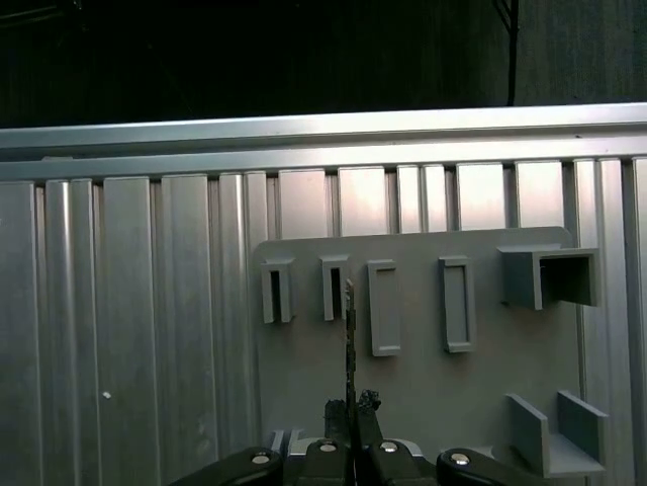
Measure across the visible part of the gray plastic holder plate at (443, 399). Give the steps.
True span ~ 20.8 cm
Edge pixels: (258, 353), (577, 338)
Span in pixels = sqrt((577 - 258)**2 + (353 - 338)**2) = 319 px
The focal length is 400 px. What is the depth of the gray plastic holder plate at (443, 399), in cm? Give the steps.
Distance from the camera = focal length * true span / span in pixels = 400 * 20.8 / 319 = 26.1 cm
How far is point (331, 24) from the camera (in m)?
1.081
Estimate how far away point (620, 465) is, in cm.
26.3
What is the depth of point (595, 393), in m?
0.262
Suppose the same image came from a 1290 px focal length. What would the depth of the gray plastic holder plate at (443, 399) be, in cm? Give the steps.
Distance from the camera = focal length * true span / span in pixels = 1290 * 20.8 / 319 = 84.1 cm
